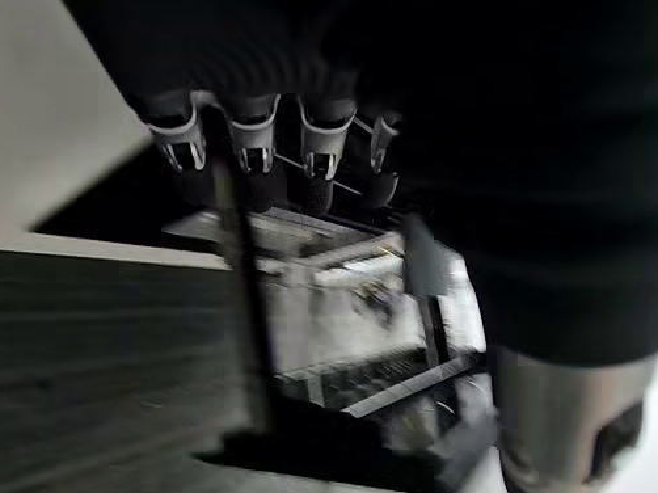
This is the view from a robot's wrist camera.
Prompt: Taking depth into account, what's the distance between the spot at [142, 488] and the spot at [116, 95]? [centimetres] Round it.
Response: Around 70 centimetres.

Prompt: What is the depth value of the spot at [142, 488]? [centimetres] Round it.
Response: Around 70 centimetres.

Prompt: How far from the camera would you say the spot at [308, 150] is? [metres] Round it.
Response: Around 0.15 metres.

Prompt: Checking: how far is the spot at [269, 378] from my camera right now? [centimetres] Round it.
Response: Around 33 centimetres.

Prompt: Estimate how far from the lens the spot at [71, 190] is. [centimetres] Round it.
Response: Around 45 centimetres.

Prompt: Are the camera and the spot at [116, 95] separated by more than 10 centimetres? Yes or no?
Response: Yes.

